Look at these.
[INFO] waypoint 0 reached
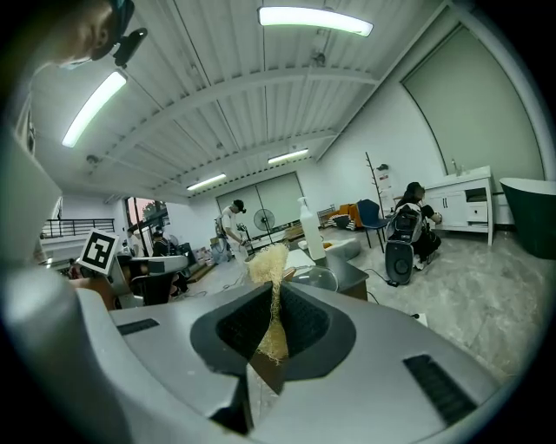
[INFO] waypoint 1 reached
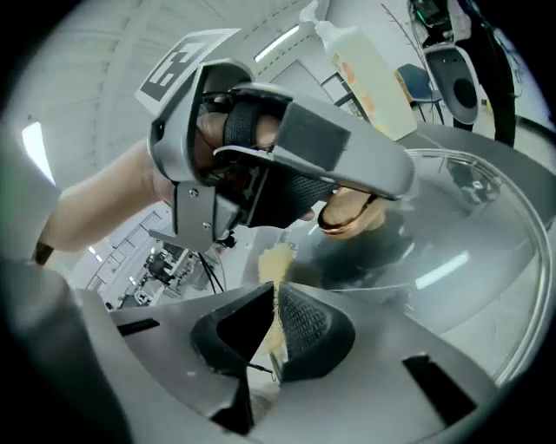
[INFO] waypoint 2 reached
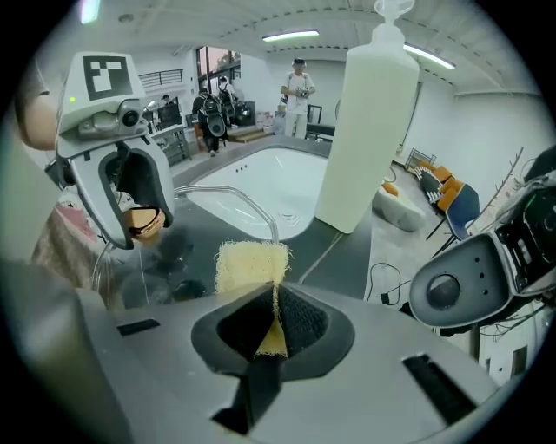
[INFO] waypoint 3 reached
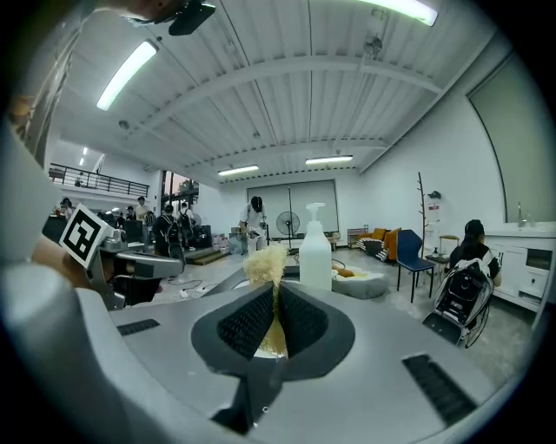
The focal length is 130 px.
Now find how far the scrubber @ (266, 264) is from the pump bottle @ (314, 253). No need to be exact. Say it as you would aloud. Sixteen centimetres
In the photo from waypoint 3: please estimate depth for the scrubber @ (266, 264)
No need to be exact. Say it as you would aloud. Twelve centimetres
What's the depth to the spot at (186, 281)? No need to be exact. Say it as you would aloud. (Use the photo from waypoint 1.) Two hundred forty-five centimetres
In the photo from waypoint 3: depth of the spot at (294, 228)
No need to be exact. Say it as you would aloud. Four hundred twenty-seven centimetres
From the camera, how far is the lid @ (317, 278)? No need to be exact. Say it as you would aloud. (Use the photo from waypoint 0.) Forty-four centimetres
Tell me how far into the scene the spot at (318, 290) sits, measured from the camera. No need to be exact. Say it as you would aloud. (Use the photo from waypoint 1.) Seven centimetres
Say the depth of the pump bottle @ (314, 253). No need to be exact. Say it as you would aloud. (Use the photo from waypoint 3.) Twenty-six centimetres
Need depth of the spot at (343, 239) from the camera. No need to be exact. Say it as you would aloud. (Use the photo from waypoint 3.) Four hundred twenty-five centimetres
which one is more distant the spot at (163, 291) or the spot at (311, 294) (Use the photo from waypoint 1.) The spot at (163, 291)
